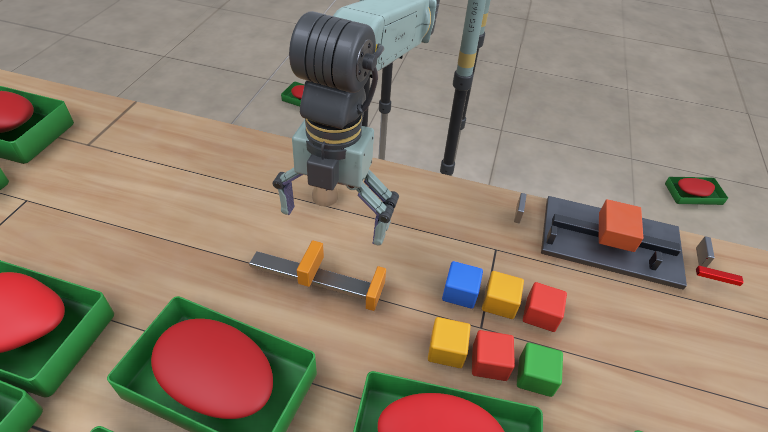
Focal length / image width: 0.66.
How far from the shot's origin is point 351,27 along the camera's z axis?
1.609ft

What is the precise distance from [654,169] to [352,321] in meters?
2.058

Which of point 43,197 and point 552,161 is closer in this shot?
point 43,197

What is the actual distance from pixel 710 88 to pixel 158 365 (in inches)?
123.14

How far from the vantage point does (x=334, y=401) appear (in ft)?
2.120

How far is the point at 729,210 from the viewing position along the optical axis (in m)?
2.159

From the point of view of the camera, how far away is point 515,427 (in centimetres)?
63.3

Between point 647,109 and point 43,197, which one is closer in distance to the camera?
point 43,197

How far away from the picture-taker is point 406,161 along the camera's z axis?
7.411ft

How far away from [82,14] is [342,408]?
3214 mm

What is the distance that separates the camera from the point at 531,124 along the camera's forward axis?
2.494 m

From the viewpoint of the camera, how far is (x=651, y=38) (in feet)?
10.384

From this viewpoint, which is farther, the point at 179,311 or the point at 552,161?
the point at 552,161

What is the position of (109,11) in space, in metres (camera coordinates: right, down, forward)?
(-1.610, -1.200, 3.025)

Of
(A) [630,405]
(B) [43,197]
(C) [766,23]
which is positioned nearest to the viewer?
(A) [630,405]

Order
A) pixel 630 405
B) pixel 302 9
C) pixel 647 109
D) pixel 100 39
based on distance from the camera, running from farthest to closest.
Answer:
pixel 302 9 > pixel 100 39 > pixel 647 109 > pixel 630 405

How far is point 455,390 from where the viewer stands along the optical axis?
0.613 m

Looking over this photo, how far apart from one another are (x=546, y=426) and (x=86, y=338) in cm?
59.4

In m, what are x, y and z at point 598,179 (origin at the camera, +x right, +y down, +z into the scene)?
(0.935, -0.159, 2.247)

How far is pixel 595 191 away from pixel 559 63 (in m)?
1.037

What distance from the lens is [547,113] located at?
2.564 m

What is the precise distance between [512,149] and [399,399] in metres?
1.919

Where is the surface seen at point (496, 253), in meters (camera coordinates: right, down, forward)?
(0.180, 0.060, 0.825)
